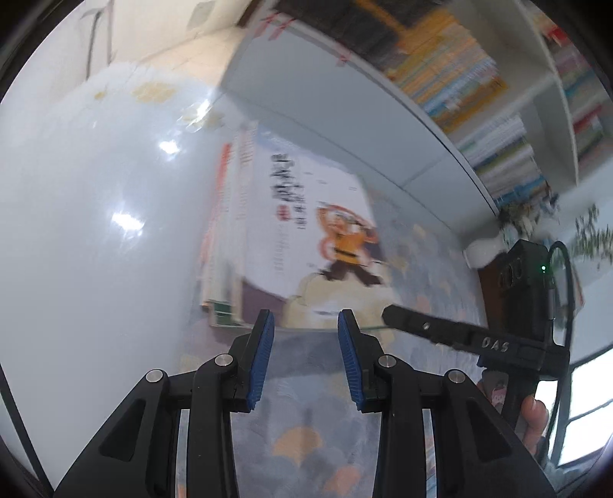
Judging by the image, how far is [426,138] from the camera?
16.68 inches

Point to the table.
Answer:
(96, 230)

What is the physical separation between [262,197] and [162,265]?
0.116m

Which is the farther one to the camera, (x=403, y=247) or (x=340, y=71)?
(x=403, y=247)

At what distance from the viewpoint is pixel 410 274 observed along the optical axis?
1.352ft

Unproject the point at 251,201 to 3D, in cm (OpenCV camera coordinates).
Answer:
(-4.3, -4.4, 18.4)

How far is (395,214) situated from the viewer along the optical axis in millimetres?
473

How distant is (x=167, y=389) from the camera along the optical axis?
2.43 inches

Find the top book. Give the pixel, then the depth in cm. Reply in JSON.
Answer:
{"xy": [307, 245], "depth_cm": 19.6}

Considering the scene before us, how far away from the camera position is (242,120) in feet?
1.122

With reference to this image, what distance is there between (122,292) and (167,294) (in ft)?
0.148

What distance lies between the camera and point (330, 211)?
23.4cm

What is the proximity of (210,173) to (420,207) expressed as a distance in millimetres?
552

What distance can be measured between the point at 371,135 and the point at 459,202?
14.01 inches

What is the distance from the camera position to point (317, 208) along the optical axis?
0.225m

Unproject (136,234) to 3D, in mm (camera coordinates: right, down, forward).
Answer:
(-166, -21, 189)

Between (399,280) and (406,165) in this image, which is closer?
(399,280)

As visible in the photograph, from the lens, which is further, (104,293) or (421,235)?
(421,235)

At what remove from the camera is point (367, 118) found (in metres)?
0.407
